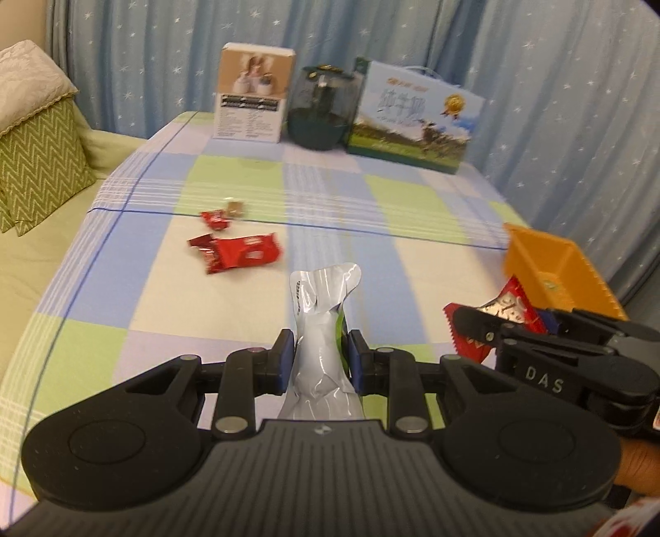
Input: What's the camera's distance to the surface at [409, 404]? A rough figure will do.
Output: 7 cm
Input: What's the camera's distance to the surface at [183, 278]? A rough figure will do.
Output: 29 cm
Input: What's the camera's distance to the surface at [277, 131]? A rough figure will do.
Output: 56 cm
